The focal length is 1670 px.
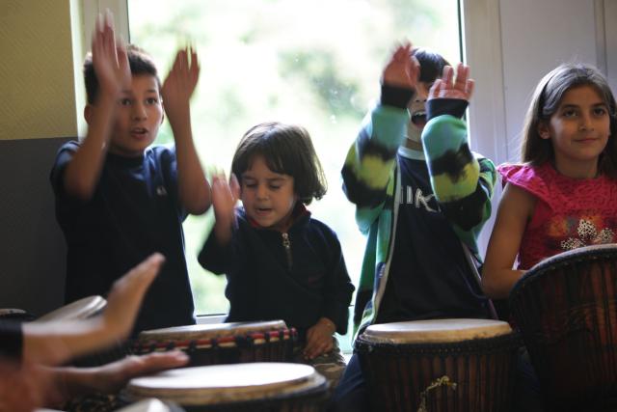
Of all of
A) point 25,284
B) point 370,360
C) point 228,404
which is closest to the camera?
point 228,404

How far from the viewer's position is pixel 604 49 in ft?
19.2

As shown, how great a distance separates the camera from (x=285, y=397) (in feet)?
10.6

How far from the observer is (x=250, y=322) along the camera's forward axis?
4258 millimetres

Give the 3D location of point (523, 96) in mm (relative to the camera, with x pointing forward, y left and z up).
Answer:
(5836, -753, 384)

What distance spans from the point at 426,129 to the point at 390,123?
0.18m

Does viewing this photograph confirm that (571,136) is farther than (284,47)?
No

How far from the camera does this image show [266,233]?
194 inches

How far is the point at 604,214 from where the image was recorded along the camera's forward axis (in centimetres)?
475

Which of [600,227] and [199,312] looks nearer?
[600,227]

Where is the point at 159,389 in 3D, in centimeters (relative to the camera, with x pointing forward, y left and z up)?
(318, 28, -35)

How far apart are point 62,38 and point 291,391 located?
2267 millimetres

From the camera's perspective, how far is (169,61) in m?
5.72

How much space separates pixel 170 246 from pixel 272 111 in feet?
3.52

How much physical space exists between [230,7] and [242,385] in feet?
9.18

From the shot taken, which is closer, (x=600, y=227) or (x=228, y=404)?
(x=228, y=404)

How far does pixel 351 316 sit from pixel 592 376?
1986 mm

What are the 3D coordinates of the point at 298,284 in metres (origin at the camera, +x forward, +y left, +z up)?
(4.82, 0.03, -0.23)

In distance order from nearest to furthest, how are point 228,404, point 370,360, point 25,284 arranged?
point 228,404 → point 370,360 → point 25,284

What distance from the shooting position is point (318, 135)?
5.85 meters

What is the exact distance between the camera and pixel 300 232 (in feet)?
16.3

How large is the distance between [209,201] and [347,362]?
843 millimetres

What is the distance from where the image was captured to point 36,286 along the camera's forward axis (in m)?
5.10
